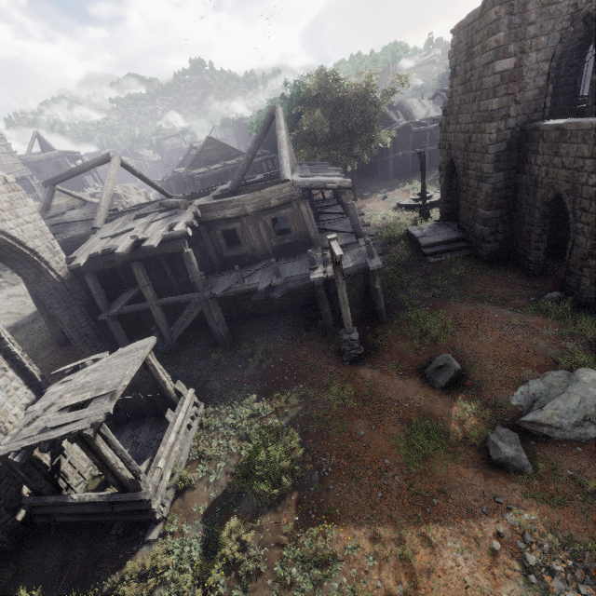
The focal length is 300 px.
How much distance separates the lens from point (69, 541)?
7562 mm

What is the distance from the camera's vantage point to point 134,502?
7.21 meters

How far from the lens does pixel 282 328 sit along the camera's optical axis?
1402 centimetres

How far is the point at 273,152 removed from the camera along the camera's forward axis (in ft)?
165

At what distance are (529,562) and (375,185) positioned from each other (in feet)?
115

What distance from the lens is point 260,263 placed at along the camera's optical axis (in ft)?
44.4

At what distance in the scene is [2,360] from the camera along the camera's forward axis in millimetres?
8953

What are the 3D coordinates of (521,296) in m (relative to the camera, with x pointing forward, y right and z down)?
(12.68, 9.49, -0.06)

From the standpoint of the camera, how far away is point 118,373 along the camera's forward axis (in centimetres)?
757

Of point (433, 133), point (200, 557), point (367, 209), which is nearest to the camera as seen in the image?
point (200, 557)

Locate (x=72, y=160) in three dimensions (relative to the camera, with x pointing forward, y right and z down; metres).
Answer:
(44.25, -33.53, -20.40)

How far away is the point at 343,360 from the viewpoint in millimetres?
11125

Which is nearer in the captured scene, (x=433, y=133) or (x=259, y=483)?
(x=259, y=483)

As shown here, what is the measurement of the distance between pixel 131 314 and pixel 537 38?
21163 mm

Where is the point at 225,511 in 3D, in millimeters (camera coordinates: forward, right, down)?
(7414, -1796, 5317)

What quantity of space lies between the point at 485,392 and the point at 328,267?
6.79 meters

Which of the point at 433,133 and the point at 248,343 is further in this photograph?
the point at 433,133

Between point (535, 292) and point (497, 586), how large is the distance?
11.2m

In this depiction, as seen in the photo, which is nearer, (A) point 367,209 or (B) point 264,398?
(B) point 264,398

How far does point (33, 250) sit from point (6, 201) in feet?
6.33

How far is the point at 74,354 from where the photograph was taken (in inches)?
608

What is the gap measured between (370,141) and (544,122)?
17396mm

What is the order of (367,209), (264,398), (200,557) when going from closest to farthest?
(200,557) < (264,398) < (367,209)
